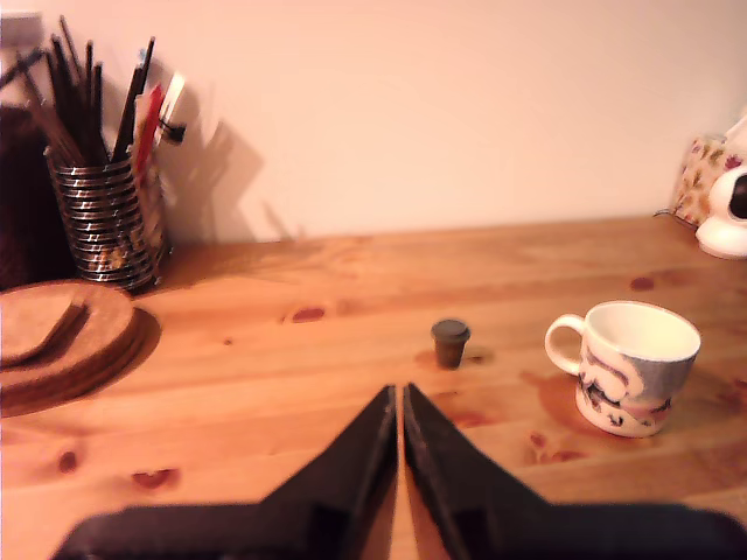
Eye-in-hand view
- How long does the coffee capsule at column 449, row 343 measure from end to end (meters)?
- Approximately 0.046 meters
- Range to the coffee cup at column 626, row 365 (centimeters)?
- Approximately 39.2 centimeters
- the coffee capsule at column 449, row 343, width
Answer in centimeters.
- Approximately 3.1 centimeters
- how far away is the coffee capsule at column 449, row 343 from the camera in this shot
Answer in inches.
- Approximately 18.8 inches
